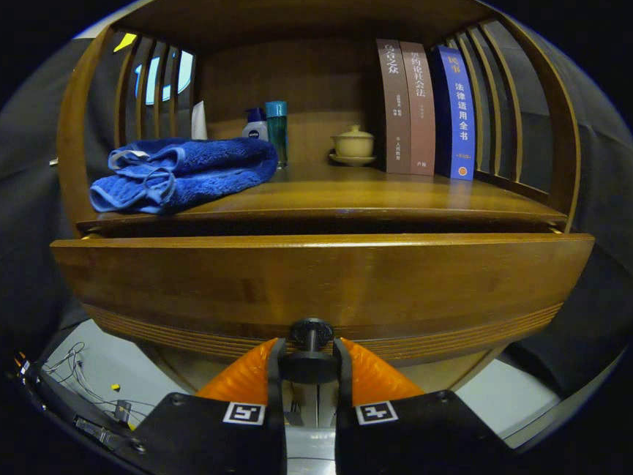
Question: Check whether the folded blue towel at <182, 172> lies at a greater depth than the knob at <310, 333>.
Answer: yep

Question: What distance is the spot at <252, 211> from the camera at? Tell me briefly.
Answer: Maybe 156 mm.

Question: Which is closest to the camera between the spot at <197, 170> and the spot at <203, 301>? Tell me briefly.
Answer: Pretty sure it's the spot at <203, 301>.

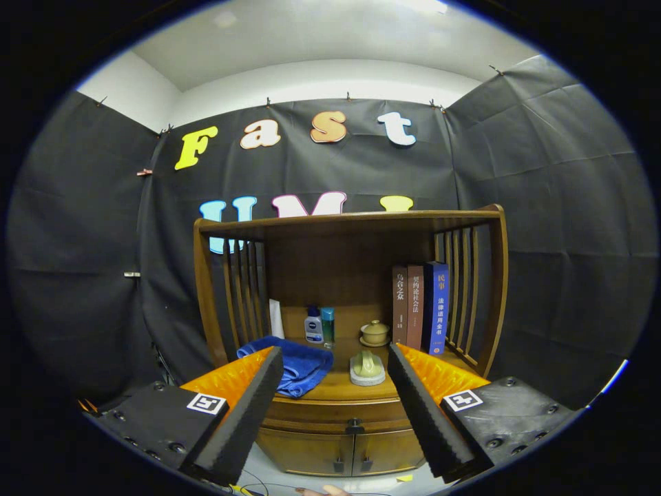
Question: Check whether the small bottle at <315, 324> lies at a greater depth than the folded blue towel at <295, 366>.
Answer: yep

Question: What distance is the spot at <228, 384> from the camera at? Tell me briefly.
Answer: Maybe 83 mm.

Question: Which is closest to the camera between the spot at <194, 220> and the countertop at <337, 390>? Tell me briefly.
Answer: Pretty sure it's the countertop at <337, 390>.

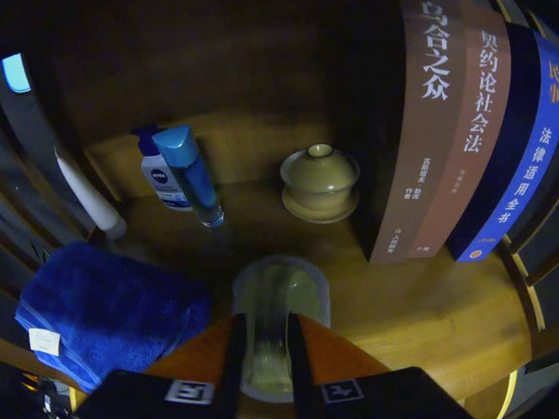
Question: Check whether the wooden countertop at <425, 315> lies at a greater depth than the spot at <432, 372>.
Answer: yep

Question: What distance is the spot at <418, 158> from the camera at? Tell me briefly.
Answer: Maybe 132 mm.

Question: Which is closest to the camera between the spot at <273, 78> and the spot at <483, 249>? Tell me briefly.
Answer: Pretty sure it's the spot at <483, 249>.

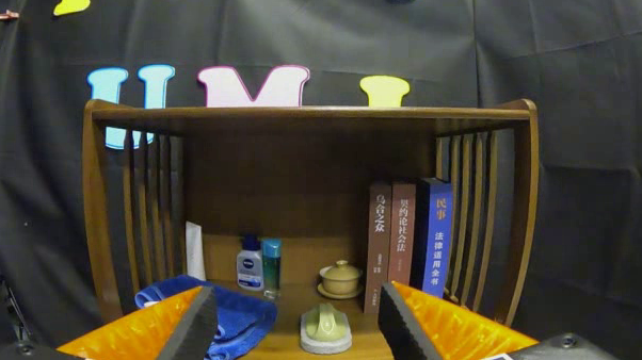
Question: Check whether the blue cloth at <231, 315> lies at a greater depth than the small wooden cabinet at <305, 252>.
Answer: nope

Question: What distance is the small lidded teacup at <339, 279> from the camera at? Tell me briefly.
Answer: Maybe 624 mm.

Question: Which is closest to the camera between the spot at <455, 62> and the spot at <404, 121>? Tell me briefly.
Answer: Pretty sure it's the spot at <404, 121>.

